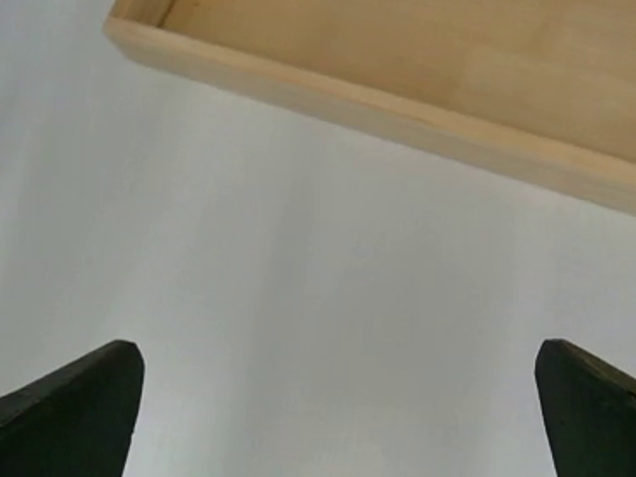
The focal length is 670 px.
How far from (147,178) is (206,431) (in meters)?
0.22

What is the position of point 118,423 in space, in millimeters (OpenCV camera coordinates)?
(-40, 37, 135)

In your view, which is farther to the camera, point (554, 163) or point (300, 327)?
point (300, 327)

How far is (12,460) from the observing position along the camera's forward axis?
0.09 metres

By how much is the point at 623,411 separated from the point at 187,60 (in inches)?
20.43

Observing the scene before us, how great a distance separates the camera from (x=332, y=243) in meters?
0.52

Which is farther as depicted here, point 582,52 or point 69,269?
point 69,269

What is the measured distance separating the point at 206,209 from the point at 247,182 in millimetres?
41

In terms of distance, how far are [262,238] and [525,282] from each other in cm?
20.6

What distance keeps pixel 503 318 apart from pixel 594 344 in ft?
0.21

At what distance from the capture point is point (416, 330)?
48.4cm

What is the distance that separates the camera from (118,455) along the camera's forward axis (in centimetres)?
13.6

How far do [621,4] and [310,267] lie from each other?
0.32m

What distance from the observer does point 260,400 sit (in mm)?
499

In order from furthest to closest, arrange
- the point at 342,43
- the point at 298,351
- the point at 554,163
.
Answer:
the point at 342,43 → the point at 298,351 → the point at 554,163

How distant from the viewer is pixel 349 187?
0.53 meters

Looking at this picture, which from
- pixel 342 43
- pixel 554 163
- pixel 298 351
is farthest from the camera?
pixel 342 43

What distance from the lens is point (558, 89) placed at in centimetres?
50.6

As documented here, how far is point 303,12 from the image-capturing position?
58.8 cm

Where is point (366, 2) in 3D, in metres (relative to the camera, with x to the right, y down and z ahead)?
(0.042, -0.200, 0.574)

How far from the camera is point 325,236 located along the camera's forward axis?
525 millimetres

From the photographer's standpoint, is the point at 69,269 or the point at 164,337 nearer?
the point at 164,337

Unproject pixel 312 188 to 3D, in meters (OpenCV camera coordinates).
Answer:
(-0.004, -0.039, 0.541)
